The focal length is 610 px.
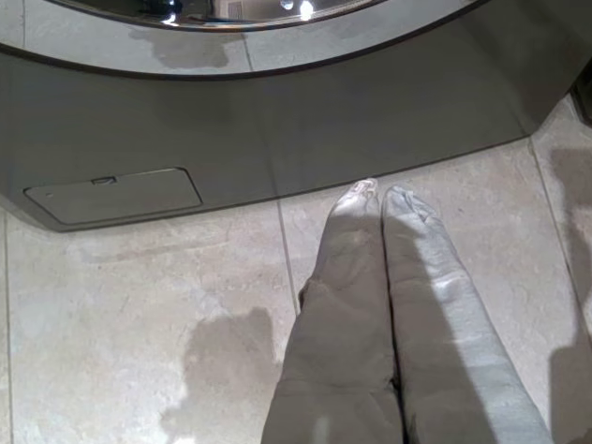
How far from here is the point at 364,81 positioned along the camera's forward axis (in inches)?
20.98

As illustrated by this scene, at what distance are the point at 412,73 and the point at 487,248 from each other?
28.8 centimetres

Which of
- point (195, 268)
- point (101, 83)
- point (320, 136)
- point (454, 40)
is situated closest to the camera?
point (101, 83)

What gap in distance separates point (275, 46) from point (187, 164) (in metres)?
0.204

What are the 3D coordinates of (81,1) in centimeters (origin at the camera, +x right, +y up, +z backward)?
(-12.6, 13.0, -37.5)

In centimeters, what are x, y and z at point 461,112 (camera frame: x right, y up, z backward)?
(17.1, 11.3, -63.8)

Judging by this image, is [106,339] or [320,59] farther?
[106,339]

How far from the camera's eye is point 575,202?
752 millimetres

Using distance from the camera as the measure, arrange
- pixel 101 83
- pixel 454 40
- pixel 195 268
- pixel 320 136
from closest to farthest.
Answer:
1. pixel 101 83
2. pixel 454 40
3. pixel 320 136
4. pixel 195 268

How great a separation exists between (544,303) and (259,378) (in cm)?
34.5

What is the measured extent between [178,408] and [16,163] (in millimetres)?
313

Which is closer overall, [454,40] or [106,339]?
[454,40]

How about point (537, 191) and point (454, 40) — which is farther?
point (537, 191)

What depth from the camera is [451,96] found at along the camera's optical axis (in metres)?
0.598

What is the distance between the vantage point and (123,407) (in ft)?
2.265

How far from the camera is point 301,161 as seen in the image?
66.4 centimetres

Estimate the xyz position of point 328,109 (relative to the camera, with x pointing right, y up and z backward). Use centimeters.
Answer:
(3.0, 10.3, -56.7)

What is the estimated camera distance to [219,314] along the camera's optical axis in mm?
721

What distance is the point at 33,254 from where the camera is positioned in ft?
2.450

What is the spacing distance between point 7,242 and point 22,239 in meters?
0.018

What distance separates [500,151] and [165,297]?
451 millimetres

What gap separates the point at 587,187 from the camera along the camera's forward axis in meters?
0.758

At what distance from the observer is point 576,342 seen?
2.286 ft
